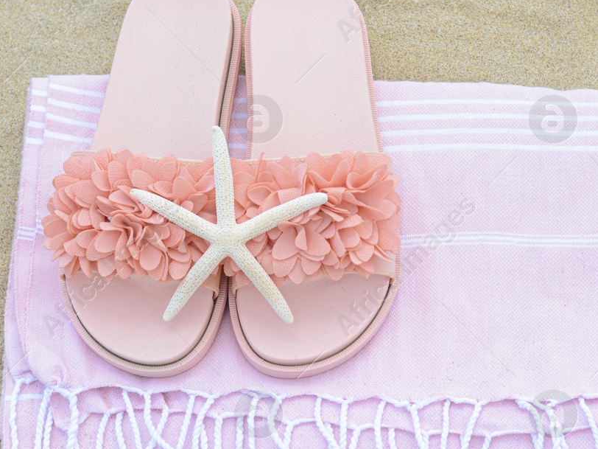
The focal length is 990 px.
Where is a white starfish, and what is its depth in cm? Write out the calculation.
Pixel: (227, 231)
Edge pixels: (212, 130), (290, 324)
Span in the image = sqrt((290 - 212)^2 + (324 - 130)^2) = 209 px
Real span ≈ 13.0 cm
Depth = focal length * real span / span in the image = 990 * 13.0 / 209 = 61.6 cm
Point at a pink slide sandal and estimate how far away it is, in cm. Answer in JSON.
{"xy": [135, 143], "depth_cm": 67.8}
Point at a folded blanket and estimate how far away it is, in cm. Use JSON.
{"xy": [504, 324], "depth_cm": 67.1}
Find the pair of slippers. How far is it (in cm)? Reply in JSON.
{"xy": [223, 210], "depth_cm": 61.5}
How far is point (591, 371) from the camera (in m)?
0.661
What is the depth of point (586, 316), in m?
0.673
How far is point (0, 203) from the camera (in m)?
0.719
